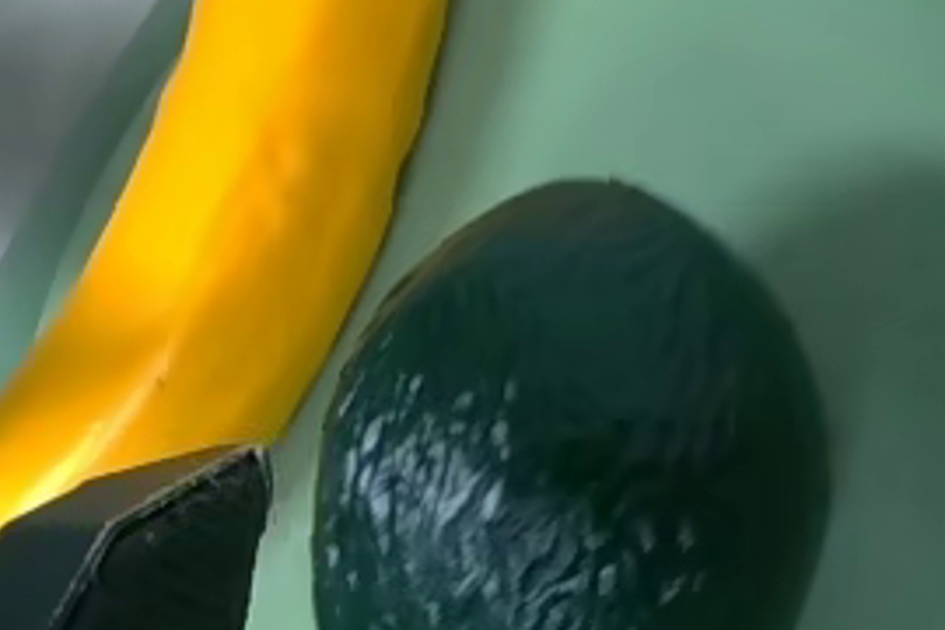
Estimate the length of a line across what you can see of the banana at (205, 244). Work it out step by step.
Physical span ≈ 4.0 cm
Endpoints: (121, 204), (348, 314)
Span in the image = √((348 - 121)² + (314 - 204)²) = 252 px
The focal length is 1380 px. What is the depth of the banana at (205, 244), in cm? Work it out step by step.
Depth = focal length · physical span / span in the image = 1380 · 4.0 / 252 = 21.9 cm
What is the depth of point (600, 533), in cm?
13.6
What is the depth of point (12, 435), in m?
0.209
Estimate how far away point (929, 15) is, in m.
0.178
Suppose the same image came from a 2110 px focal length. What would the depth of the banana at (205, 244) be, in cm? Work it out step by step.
Depth = focal length · physical span / span in the image = 2110 · 4.0 / 252 = 33.5 cm
